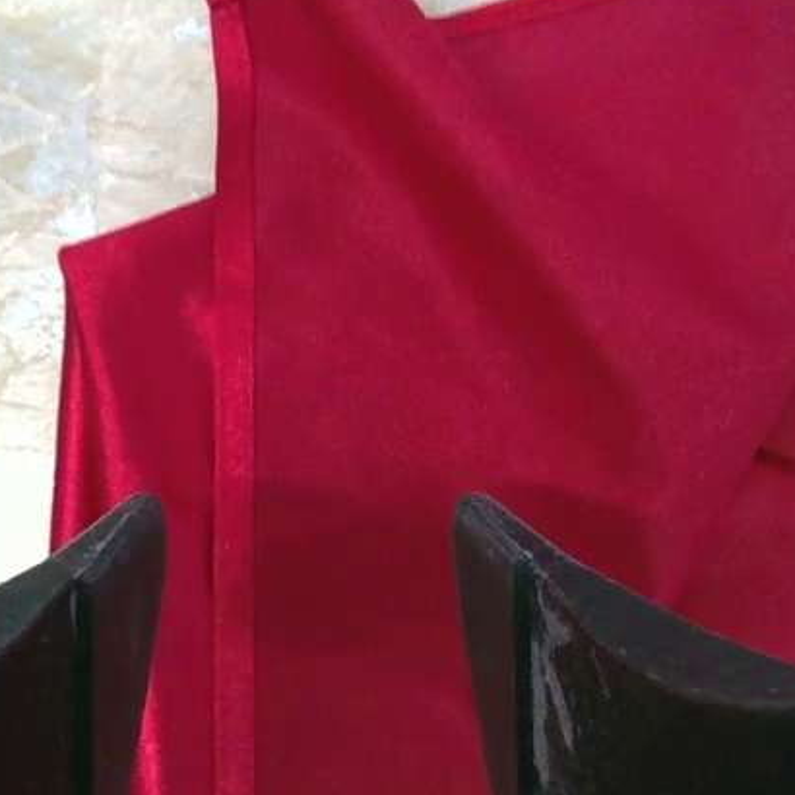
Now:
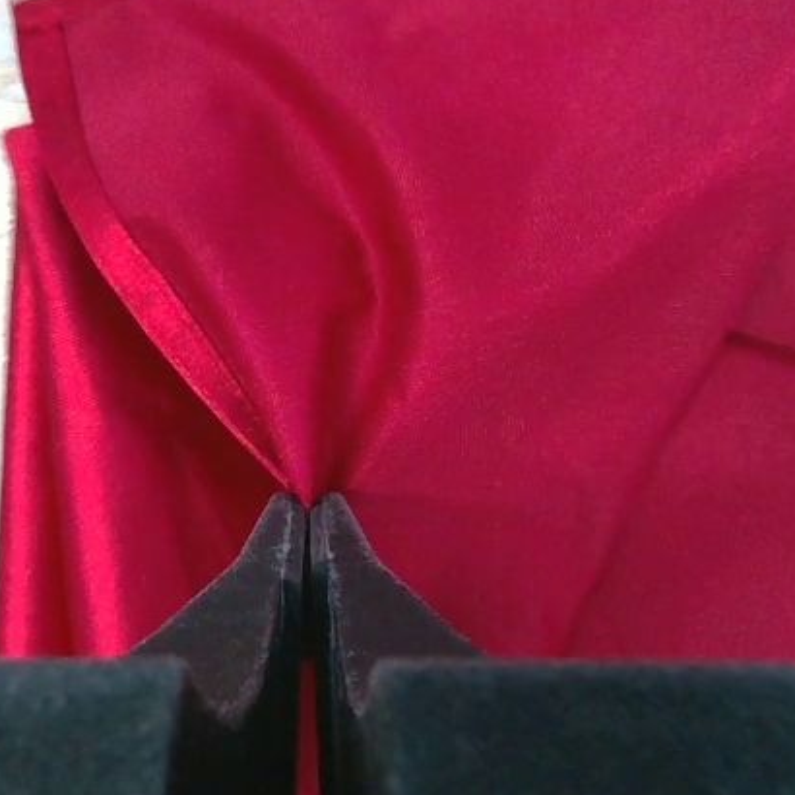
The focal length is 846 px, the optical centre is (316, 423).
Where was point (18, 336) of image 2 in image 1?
[58, 452]
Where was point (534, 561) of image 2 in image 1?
hidden
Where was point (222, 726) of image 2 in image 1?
on the gripper
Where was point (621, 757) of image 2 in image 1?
on the gripper
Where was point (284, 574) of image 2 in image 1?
on the gripper
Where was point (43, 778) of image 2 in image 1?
on the gripper
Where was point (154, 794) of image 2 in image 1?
on the gripper
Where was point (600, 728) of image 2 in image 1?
on the gripper
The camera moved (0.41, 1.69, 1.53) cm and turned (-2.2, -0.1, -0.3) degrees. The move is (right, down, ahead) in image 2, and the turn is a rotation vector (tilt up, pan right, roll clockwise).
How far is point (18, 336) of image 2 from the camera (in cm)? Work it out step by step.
Match in image 1: (58, 452)
Lens distortion: small
Without the rotation = (58, 452) rotated by (2.2, 0.1, 0.3) degrees = (60, 418)
Parallax in y = 418 - 336 = 82 px
Pixels from centre = 418 - 423 = -5 px
Depth = (focal length * move down - pixels from centre * move ahead) / parallax = (846 * 1.69 - (-5) * 1.53) / 82 = (1429.74 - (-7.65)) / 82 = 1437.39 / 82 = 17.5 cm
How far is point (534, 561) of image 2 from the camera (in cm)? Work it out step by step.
Match in image 1: hidden, so can't triangulate
Estimated depth ~ 16.5 cm
